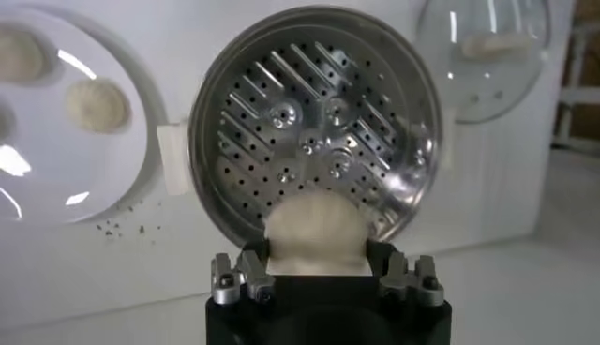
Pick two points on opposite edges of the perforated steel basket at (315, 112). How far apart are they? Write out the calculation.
Actual span ≈ 28.6 cm
Edge pixels: (189, 129), (440, 119)
Span in the image = √((440 - 189)² + (129 - 119)²) = 251 px
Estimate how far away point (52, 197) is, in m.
0.505
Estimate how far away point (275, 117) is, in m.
0.394
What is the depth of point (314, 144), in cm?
41.0
